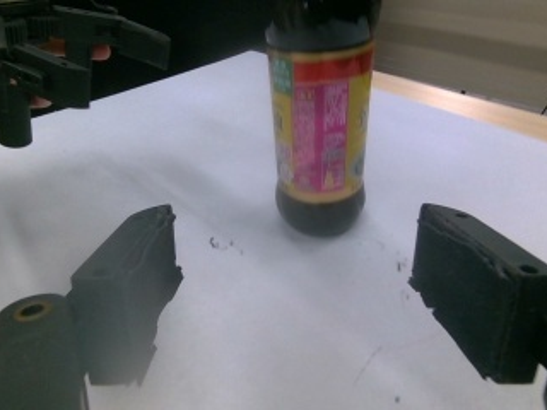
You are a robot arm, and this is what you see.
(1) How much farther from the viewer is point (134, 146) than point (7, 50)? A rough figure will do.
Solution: Around 21 centimeters
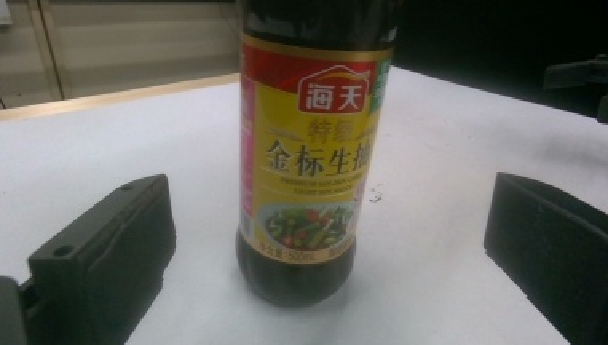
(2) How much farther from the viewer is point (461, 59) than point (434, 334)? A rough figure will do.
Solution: Around 52 centimeters
